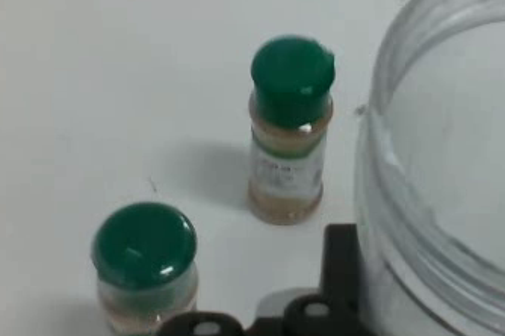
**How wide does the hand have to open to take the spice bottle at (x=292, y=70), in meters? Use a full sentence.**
Edge to edge, the spice bottle at (x=292, y=70) spans 0.032 meters.

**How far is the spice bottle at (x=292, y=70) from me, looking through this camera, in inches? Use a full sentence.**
Along the camera's viewing axis, the spice bottle at (x=292, y=70) is 15.1 inches out.

